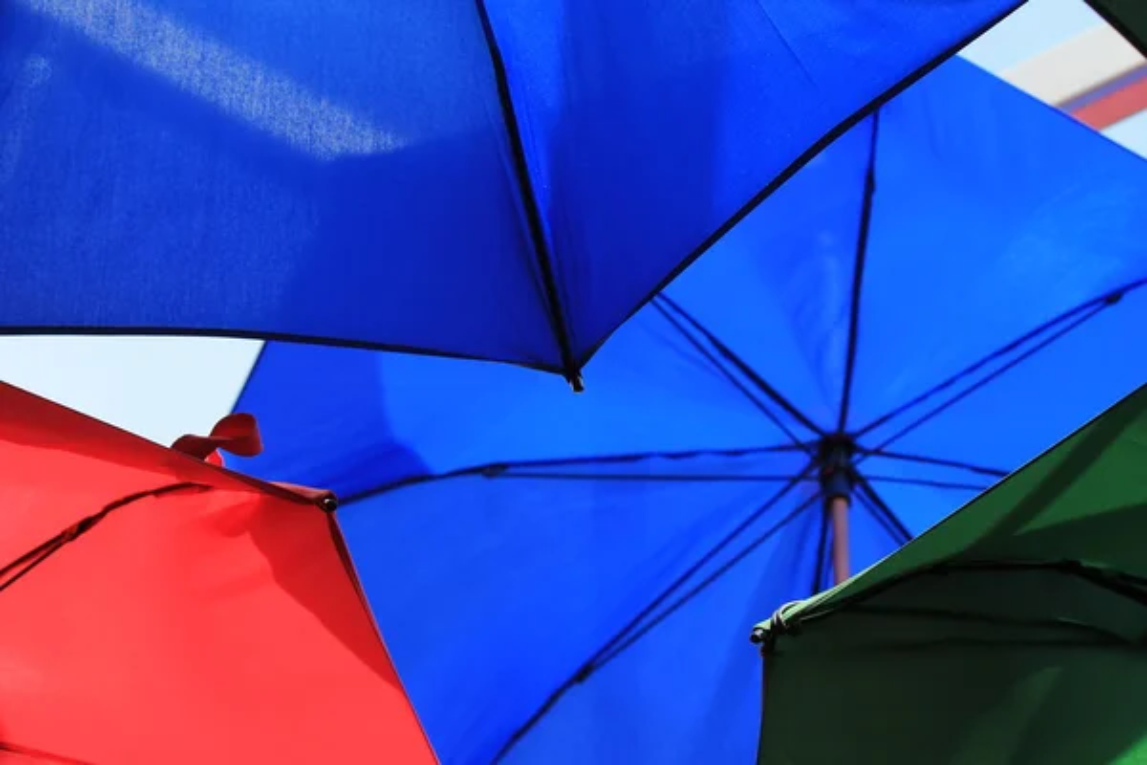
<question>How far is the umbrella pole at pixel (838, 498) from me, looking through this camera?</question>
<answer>approximately 5.8 ft</answer>
